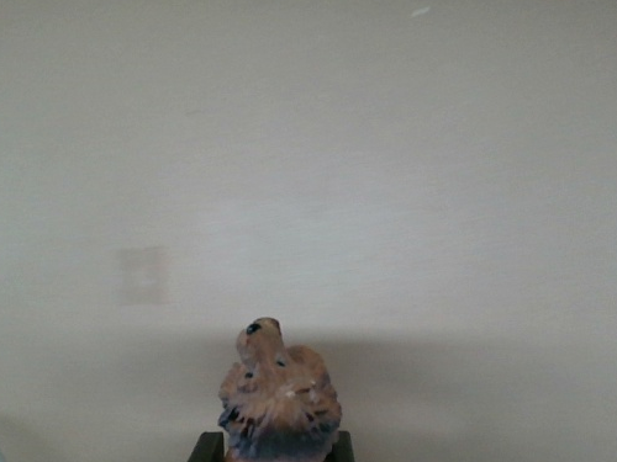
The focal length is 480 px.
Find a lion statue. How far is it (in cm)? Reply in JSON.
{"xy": [274, 453], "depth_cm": 11.9}
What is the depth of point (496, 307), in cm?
23.2
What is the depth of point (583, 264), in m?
0.231
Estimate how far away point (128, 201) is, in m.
0.239
